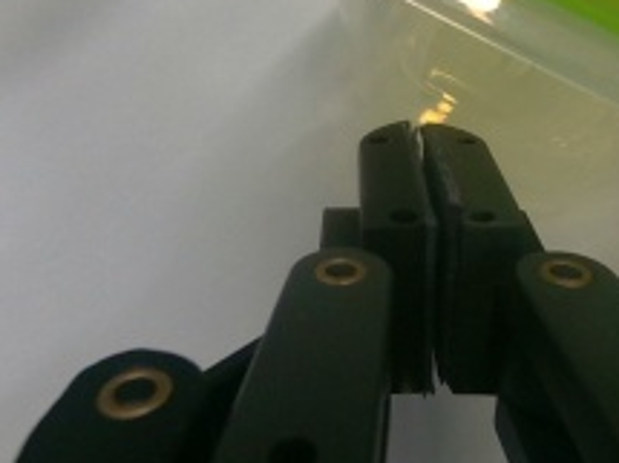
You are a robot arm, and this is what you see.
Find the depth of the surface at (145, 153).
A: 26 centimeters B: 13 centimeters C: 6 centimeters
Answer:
B
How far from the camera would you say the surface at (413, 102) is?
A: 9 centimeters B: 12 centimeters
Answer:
B
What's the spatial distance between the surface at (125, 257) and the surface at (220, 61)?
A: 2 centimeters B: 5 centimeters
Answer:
B
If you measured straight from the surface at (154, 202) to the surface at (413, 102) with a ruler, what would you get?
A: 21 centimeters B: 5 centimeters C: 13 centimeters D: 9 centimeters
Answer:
B
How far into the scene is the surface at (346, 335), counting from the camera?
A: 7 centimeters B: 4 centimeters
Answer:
A
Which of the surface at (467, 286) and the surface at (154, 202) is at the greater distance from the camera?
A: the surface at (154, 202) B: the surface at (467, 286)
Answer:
A
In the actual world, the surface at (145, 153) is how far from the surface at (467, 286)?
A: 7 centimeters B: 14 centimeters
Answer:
A
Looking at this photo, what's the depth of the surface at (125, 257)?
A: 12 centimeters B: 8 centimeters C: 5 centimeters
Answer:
A
